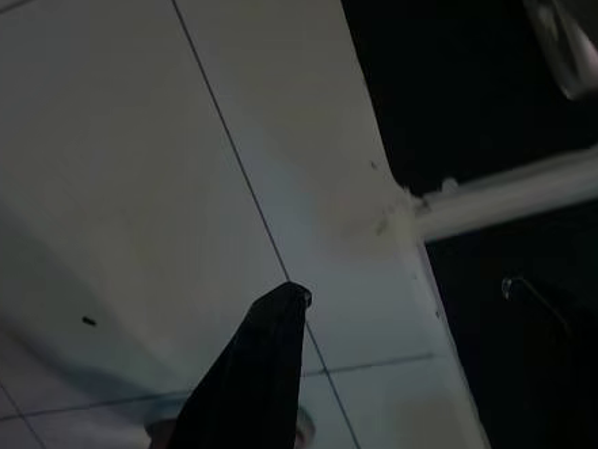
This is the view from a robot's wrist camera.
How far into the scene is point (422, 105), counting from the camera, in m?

0.617 m.

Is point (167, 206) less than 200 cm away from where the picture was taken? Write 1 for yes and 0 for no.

1

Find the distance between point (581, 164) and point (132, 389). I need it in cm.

80.2 cm.

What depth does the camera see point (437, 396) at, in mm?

843 mm.

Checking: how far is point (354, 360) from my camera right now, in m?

0.846 m.

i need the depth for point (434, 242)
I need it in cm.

70.6 cm.

